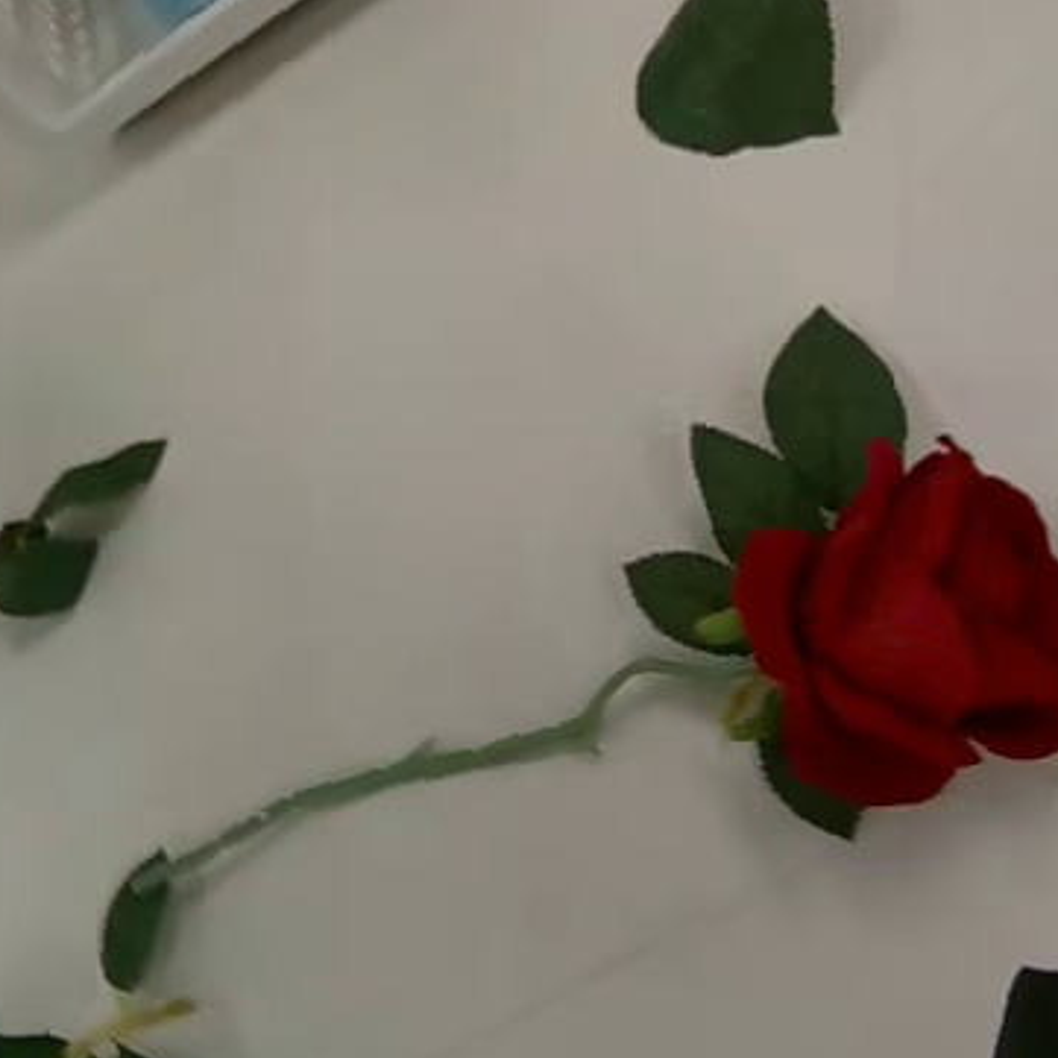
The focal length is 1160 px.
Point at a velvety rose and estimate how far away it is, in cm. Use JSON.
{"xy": [927, 616], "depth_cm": 26.8}
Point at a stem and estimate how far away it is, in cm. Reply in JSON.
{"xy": [581, 734], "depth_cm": 36.2}
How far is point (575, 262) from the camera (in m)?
0.461
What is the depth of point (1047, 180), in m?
0.382
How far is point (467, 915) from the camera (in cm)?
35.2
